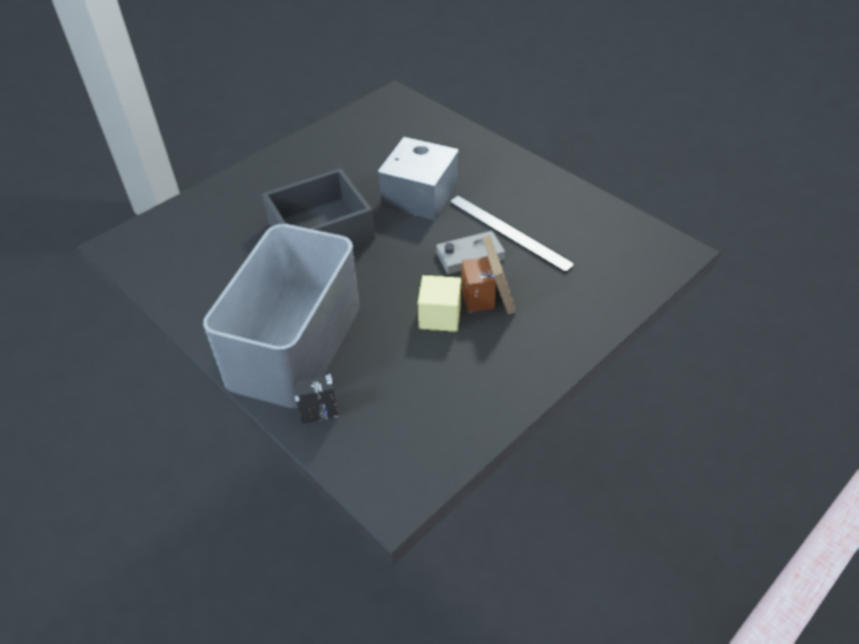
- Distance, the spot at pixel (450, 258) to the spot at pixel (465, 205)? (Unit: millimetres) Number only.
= 138
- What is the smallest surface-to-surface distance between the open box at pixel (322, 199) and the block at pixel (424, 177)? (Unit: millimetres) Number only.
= 44
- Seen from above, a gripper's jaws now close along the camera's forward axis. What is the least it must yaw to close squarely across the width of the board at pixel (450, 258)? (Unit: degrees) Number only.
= 19
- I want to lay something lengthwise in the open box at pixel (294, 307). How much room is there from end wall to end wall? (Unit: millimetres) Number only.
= 200
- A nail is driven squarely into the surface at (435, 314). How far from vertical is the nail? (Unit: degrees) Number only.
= 90
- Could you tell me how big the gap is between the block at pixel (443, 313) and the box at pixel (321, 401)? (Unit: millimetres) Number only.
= 166
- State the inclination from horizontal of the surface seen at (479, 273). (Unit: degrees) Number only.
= 0
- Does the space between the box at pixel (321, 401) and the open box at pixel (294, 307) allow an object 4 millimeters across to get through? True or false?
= True
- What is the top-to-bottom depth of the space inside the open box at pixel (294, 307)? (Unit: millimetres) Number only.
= 113
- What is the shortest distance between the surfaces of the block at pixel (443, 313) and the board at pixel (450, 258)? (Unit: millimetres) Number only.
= 60
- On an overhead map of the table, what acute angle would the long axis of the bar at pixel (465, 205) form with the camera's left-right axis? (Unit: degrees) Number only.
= 45
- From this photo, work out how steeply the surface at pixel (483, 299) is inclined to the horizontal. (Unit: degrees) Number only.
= 90
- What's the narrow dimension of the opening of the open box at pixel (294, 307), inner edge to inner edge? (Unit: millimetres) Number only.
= 116
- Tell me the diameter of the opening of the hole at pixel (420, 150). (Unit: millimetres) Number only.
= 28
